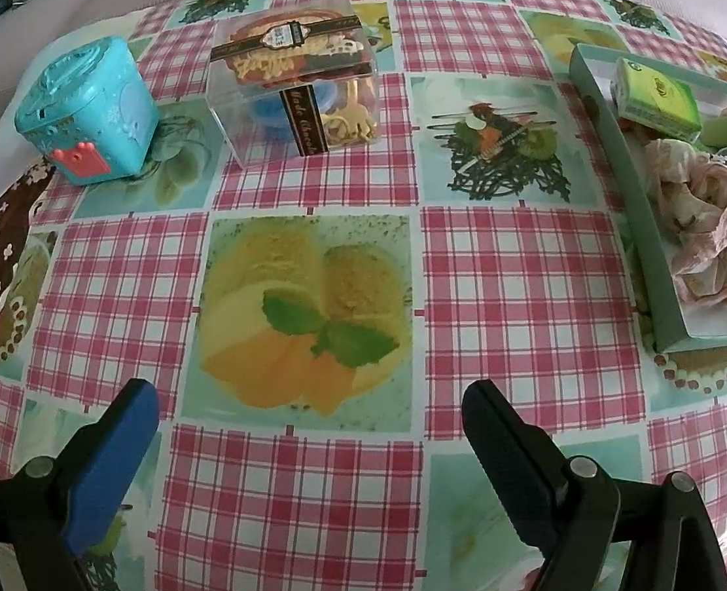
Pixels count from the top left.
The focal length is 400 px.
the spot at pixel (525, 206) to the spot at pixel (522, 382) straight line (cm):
10.0
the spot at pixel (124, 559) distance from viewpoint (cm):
14.8
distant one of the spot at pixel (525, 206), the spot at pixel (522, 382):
spot at pixel (525, 206)
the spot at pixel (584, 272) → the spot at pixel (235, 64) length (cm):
22.9
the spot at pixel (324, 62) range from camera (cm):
19.2
